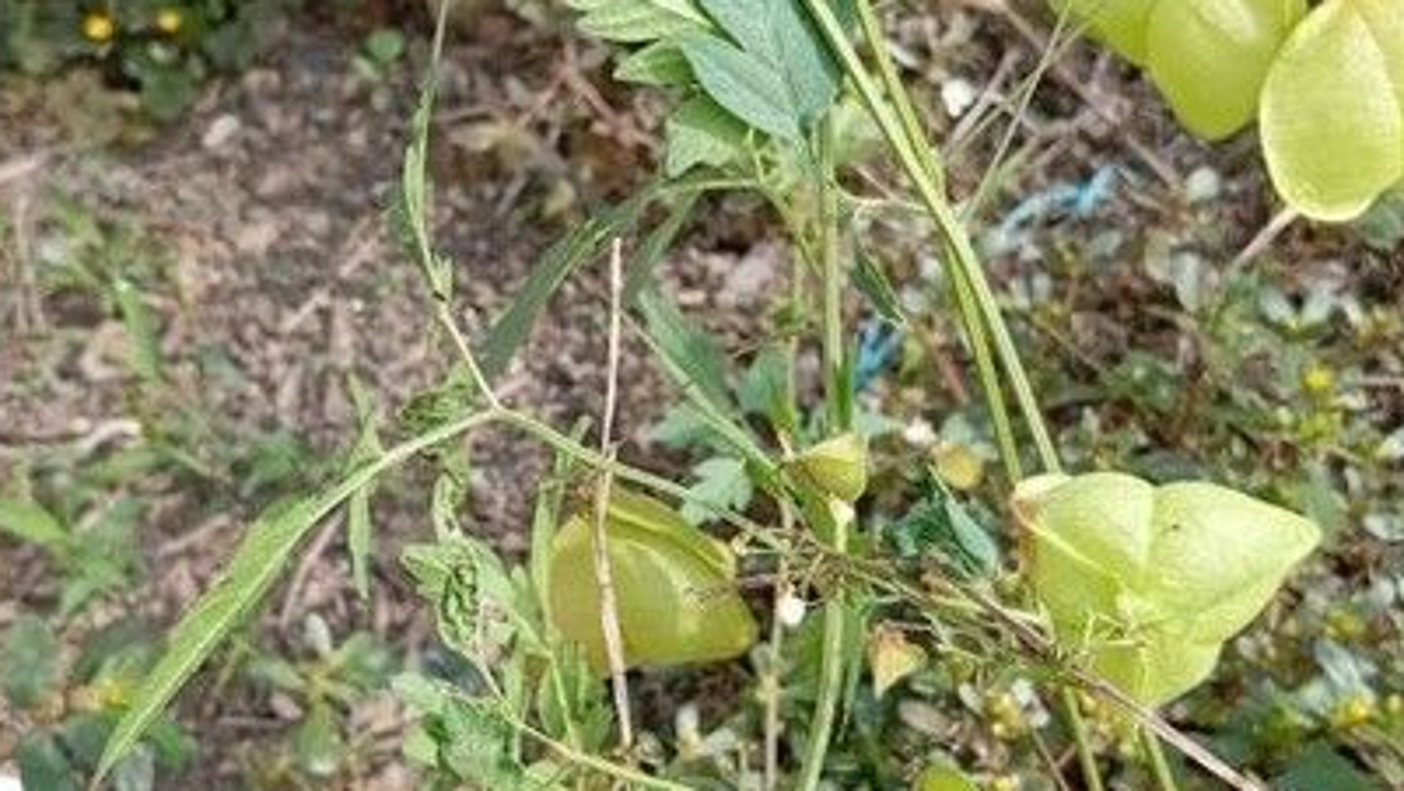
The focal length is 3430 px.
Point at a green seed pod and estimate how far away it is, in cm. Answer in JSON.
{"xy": [1157, 572], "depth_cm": 47.7}
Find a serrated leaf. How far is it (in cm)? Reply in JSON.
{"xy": [751, 12], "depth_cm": 47.8}
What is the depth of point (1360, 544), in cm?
69.9
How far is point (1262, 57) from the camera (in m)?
0.505
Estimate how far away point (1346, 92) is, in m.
0.498
